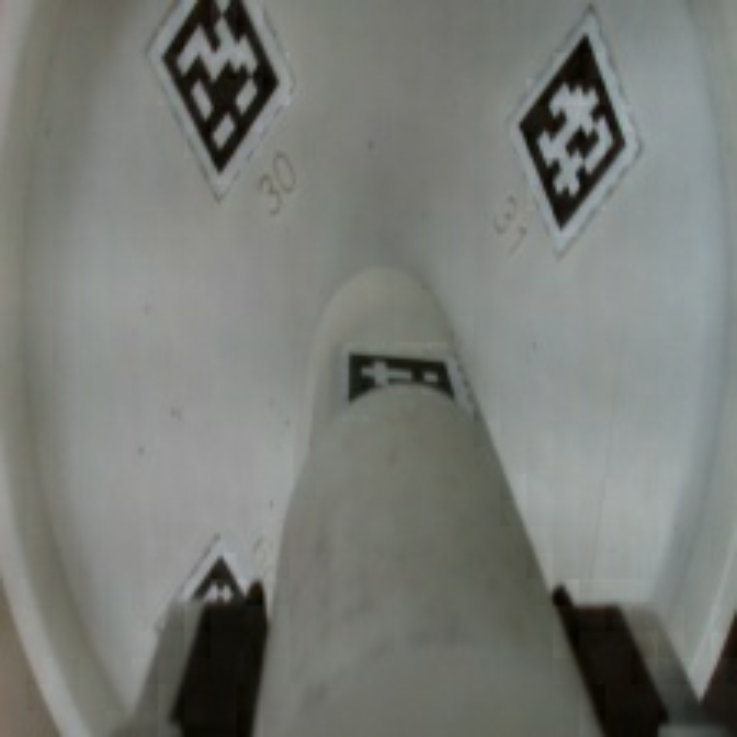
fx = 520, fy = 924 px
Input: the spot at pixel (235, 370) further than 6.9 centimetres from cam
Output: yep
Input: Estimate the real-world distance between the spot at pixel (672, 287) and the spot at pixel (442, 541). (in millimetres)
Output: I get 100 millimetres.
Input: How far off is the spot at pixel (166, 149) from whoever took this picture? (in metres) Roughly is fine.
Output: Around 0.13 metres.
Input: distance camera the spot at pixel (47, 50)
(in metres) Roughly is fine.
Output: Somewhere near 0.12 metres.
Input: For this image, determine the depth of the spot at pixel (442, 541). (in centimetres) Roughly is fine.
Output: About 7 centimetres.
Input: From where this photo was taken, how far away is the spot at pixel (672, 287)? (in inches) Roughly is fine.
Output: The depth is 5 inches.
